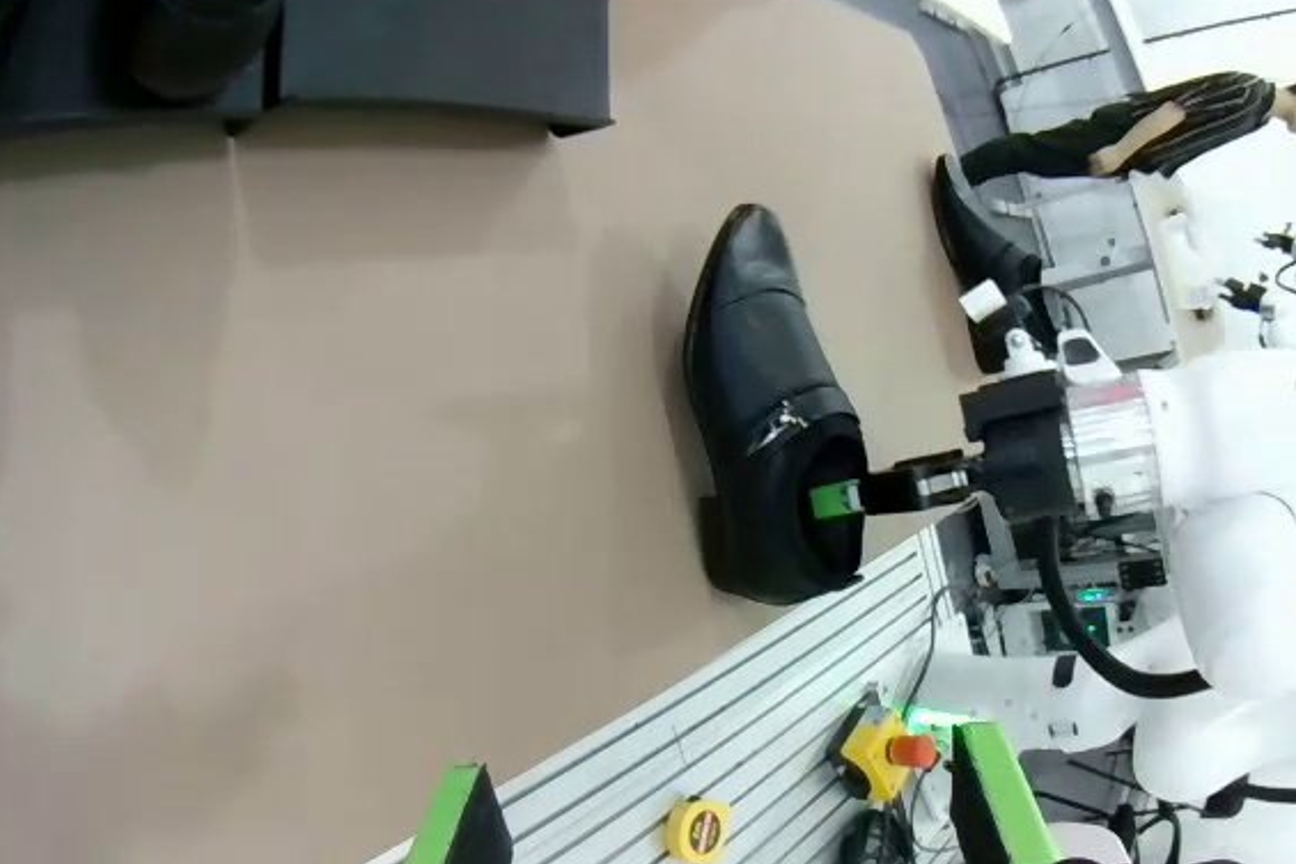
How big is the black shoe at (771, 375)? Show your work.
Real span ≈ 26.7 cm
Edge pixels: (754, 208), (794, 602)
Span in pixels = √((794 - 754)² + (602 - 208)²) = 396 px
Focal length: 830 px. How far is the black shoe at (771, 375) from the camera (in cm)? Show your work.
Distance = focal length × real span / span in pixels = 830 × 26.7 / 396 = 56.0 cm
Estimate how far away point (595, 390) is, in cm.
52.0
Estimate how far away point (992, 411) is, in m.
0.499
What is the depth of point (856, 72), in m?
0.814
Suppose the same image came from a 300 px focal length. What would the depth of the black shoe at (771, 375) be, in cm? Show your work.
Distance = focal length × real span / span in pixels = 300 × 26.7 / 396 = 20.2 cm
